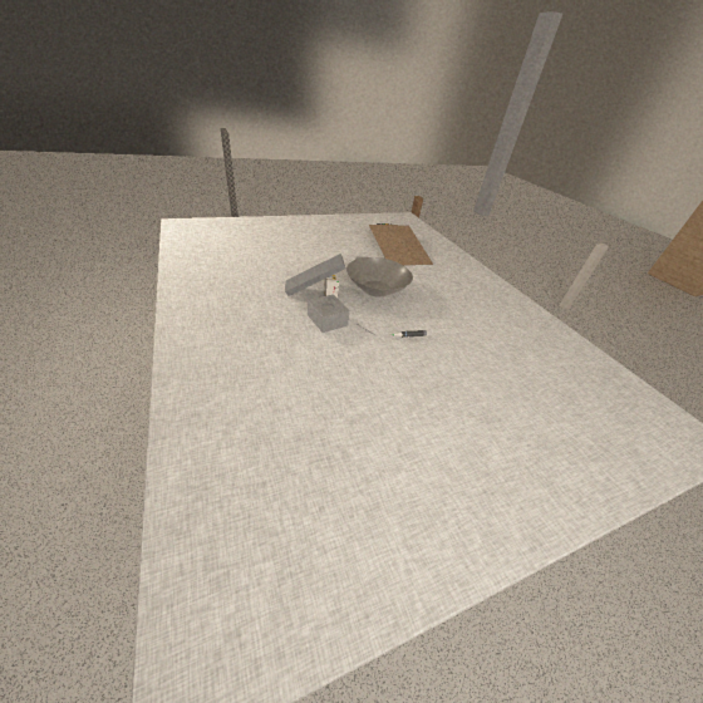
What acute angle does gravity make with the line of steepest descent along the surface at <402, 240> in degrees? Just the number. 80
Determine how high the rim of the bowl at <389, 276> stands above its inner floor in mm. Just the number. 49
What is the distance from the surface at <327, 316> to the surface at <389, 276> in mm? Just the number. 308
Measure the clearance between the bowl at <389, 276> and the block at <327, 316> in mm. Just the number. 77
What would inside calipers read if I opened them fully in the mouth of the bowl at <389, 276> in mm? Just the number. 176
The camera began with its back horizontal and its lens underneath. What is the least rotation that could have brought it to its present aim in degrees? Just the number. 49
